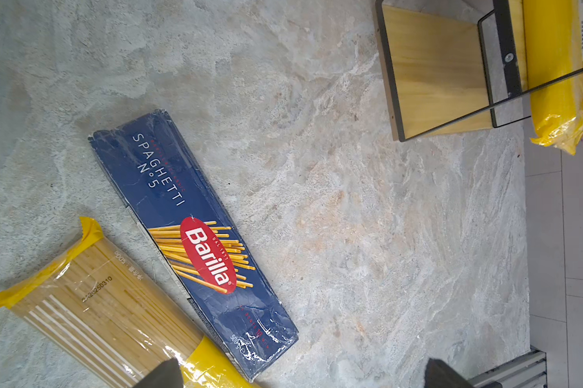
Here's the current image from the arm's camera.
depth from camera for the Barilla box at (149,164)
[centimeters] Use a full sentence.
The distance between the camera and the Barilla box at (149,164) comes out to 25 centimetres.
What length does the Barilla box at (149,164) have in centimeters? Use a full sentence.
The longest side of the Barilla box at (149,164) is approximately 27 centimetres.
